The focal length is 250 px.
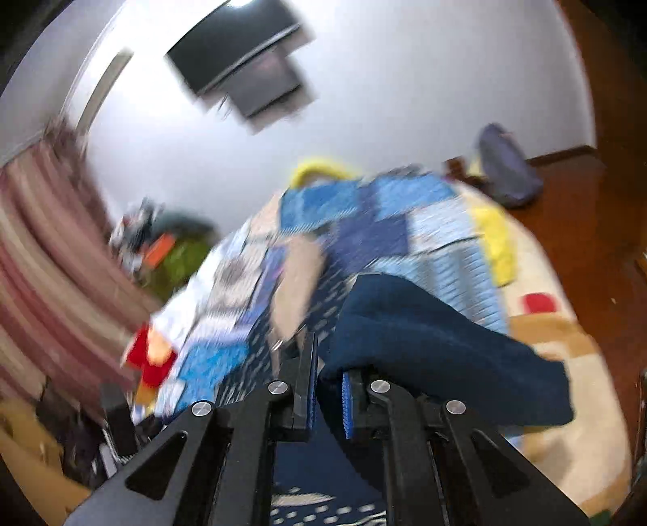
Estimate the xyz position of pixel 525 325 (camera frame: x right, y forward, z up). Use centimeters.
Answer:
(25.4, 23.4, -6.6)

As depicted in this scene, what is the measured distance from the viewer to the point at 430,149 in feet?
4.079

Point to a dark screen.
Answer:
(232, 39)

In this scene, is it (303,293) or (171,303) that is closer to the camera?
(303,293)

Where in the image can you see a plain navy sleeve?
(437, 344)

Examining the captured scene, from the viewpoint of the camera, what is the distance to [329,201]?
0.692 meters

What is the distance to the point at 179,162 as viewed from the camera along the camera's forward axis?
4.605 feet

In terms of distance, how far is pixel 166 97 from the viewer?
3.492 ft

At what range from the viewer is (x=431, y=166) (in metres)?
1.317

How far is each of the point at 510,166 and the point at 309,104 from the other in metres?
1.156

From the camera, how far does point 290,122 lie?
1.226 meters

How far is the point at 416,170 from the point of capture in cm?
64.3

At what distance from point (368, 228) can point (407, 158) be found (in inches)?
41.15

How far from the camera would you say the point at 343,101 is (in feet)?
3.673

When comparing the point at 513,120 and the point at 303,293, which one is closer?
the point at 303,293

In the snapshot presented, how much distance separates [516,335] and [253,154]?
1560mm

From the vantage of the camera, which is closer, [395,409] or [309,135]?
[395,409]

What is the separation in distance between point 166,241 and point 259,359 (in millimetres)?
1496

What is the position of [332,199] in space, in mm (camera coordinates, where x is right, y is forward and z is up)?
(19, 689, 210)
